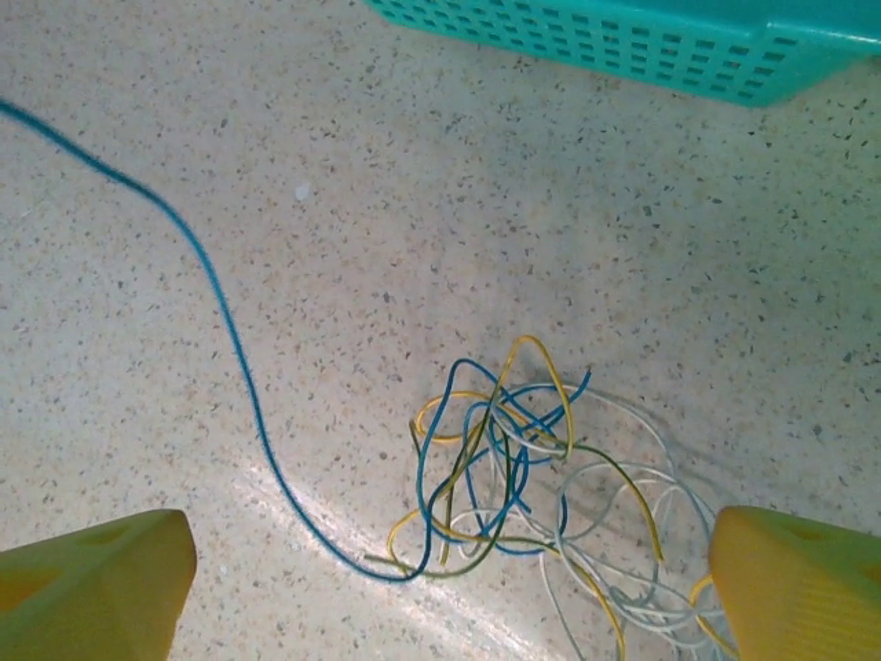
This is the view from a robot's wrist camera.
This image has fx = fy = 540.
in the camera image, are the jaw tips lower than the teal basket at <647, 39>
yes
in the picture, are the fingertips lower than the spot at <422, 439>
yes
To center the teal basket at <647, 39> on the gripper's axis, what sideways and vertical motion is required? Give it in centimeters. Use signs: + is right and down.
(6.9, -8.3)
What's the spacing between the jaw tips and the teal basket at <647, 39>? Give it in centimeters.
17.8
